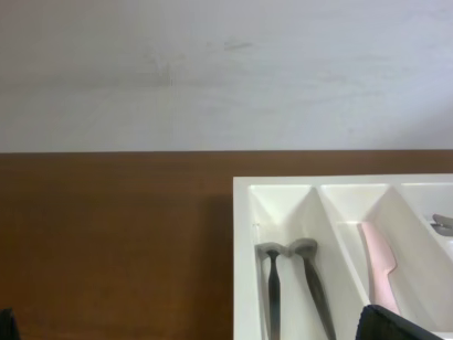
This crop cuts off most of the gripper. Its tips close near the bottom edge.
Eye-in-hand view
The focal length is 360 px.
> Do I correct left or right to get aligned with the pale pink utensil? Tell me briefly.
Hmm, right.
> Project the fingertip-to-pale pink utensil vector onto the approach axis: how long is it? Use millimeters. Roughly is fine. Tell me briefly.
Roughly 209 millimeters.
